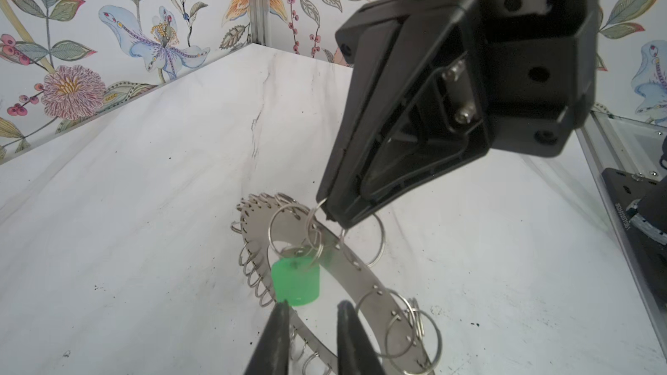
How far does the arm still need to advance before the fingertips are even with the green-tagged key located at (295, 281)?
I'd say 0.027 m.
